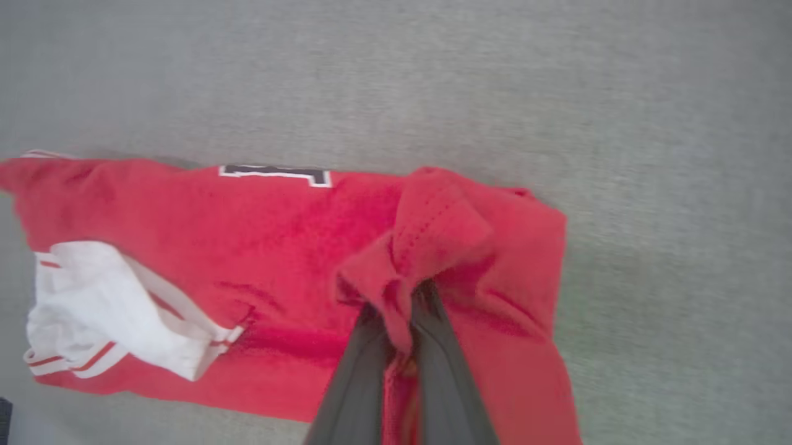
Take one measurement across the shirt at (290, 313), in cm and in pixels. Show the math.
Actual size ≈ 14.0 cm
Edge pixels: (286, 419), (296, 168)
Size in the image = sqrt((296 - 286)^2 + (419 - 168)^2) = 251 px
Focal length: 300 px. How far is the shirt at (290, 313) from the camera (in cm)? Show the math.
Depth = focal length * actual size / size in the image = 300 * 14.0 / 251 = 16.7 cm
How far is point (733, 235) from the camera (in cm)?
13.5
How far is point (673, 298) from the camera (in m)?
0.137
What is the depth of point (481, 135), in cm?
16.6
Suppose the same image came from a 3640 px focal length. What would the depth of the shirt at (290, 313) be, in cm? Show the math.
Depth = focal length * actual size / size in the image = 3640 * 14.0 / 251 = 203.0 cm
